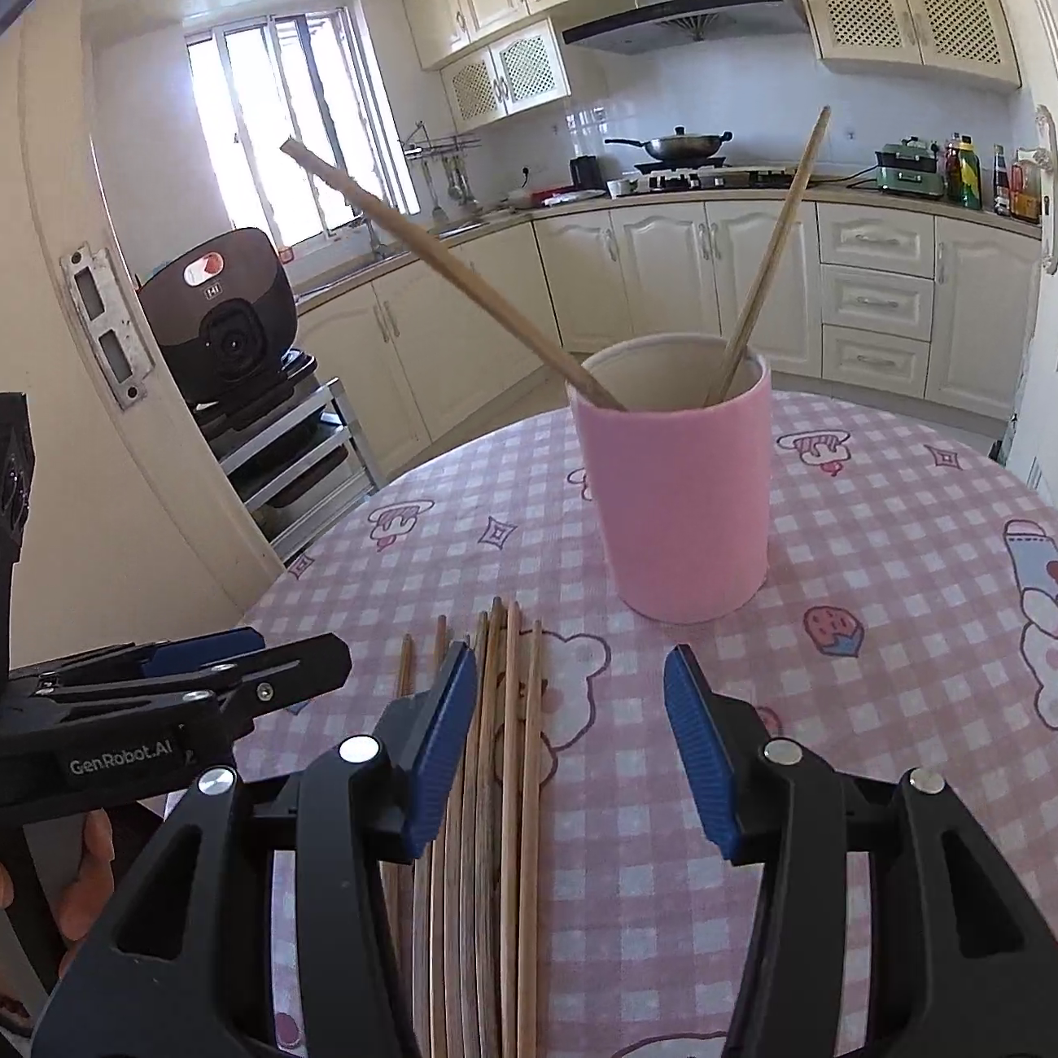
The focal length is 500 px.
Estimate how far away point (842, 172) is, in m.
1.41
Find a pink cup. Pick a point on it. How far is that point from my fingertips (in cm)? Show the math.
Where the fingertips would meet: pixel (571, 668), depth ~ 12.9 cm
Pink cup: pixel (675, 472), depth ~ 17.1 cm
Ahead = object depth - fingertip depth = 17.1 - 12.9 = 4.2 cm
Right of the fingertips ~ 3.6 cm
Down from the fingertips ~ -5.6 cm
Total distance = sqrt(ahead**2 + right**2 + down**2) = sqrt(4.2**2 + 3.6**2 + (-5.6)**2) = 7.9 cm
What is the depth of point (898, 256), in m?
1.15
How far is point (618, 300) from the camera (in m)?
1.94
